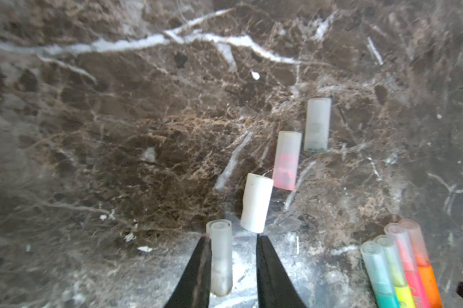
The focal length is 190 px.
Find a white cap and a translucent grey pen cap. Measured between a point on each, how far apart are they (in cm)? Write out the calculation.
White cap: pixel (259, 185), depth ~ 11.5 cm
Translucent grey pen cap: pixel (318, 105), depth ~ 13.3 cm
Offset in the image plane ~ 6.6 cm
Depth offset = 13.3 - 11.5 = 1.8 cm
Total distance = sqrt(offset in the image plane**2 + depth offset**2) = sqrt(6.6**2 + 1.8**2) = 6.8 cm
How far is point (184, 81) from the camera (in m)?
0.114
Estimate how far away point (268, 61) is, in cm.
13.2
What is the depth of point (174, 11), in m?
0.113
